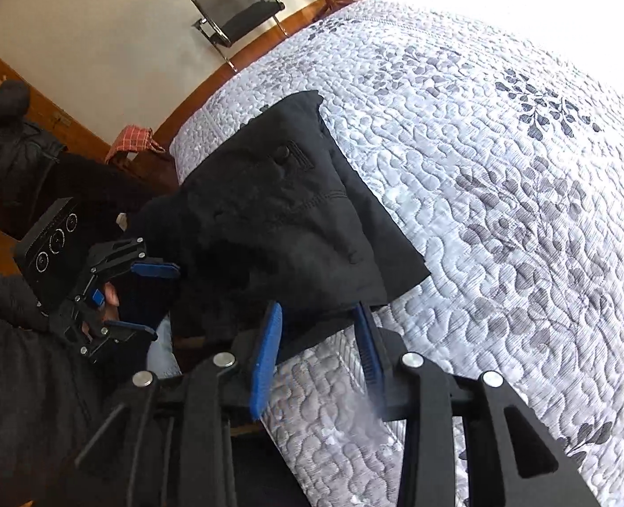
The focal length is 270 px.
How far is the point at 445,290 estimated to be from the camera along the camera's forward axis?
0.768ft

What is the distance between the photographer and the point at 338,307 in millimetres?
208

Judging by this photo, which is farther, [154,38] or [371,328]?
[154,38]

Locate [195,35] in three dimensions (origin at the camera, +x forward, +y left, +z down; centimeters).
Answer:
(140.7, 87.9, -159.9)

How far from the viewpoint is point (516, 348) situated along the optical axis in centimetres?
19.1

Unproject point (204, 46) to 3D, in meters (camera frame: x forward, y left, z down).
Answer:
(1.520, 0.834, -1.564)

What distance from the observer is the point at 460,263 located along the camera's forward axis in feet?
0.771

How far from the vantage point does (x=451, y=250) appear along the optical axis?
0.243 metres

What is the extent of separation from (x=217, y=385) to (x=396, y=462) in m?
0.239

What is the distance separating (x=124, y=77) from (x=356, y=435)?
7.733ft

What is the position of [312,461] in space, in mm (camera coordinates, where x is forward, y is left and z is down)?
(238, 1, 231)

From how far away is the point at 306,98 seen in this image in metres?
0.324

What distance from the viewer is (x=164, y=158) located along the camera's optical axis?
1.762 meters

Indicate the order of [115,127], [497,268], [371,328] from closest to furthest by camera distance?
[371,328]
[497,268]
[115,127]

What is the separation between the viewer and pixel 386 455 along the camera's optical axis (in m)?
0.210

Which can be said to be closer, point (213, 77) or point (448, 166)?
point (448, 166)

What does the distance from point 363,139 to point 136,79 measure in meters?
2.114

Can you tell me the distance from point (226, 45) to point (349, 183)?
1720mm

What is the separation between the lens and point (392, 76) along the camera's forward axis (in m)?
0.373

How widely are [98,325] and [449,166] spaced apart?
38.6 cm

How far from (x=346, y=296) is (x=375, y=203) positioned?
0.097 metres

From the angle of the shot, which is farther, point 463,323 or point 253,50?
point 253,50

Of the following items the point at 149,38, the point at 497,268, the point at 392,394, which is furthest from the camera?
the point at 149,38
